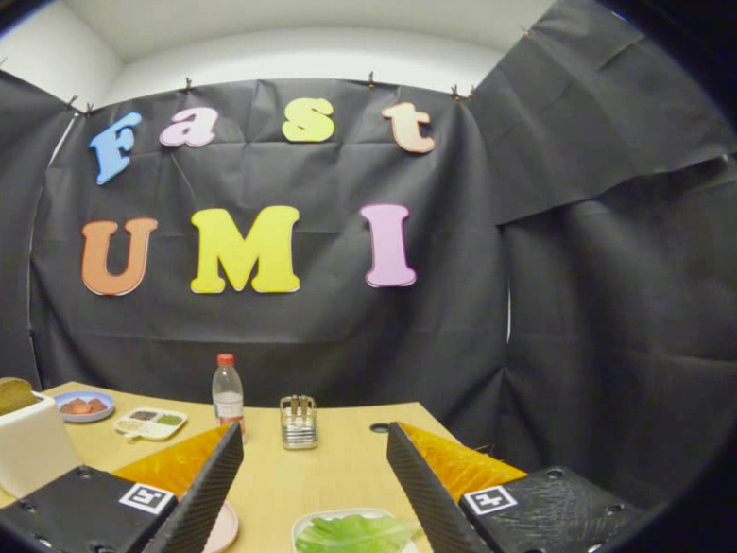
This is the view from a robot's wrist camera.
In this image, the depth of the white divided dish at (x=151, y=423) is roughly forty-nine centimetres.
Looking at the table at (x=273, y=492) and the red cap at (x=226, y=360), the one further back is the red cap.
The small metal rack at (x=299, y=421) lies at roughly fifty-five centimetres from the camera.
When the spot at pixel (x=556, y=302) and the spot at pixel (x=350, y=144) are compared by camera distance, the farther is the spot at pixel (x=350, y=144).
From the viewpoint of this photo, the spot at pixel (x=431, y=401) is ninety-five centimetres away.
